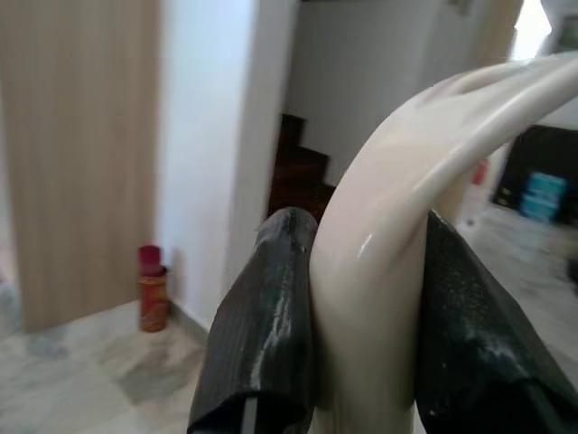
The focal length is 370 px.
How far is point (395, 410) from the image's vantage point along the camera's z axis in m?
0.064

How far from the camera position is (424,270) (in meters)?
0.061

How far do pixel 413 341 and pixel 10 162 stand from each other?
118.7 centimetres

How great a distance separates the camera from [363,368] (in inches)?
2.40

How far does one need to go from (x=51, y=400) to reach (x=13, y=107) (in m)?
0.766

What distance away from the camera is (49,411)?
92.7 cm

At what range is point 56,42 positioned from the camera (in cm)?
94.4

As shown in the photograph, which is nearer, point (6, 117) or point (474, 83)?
point (474, 83)

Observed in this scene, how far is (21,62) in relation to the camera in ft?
2.989

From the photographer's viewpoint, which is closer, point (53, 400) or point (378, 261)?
point (378, 261)

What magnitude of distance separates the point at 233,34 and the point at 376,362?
101.0 centimetres

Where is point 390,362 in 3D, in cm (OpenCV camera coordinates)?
(1.7, 2.5, 6.0)

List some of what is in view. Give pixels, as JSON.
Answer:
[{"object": "curved cream handle", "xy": [406, 208]}]

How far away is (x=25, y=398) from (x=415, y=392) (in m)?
1.225

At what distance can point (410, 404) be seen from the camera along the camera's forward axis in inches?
2.56

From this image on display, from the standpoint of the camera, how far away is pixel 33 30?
0.907 m

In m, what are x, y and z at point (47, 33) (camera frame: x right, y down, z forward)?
(-0.615, -0.451, 0.925)

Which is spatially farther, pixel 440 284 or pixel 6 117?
pixel 6 117
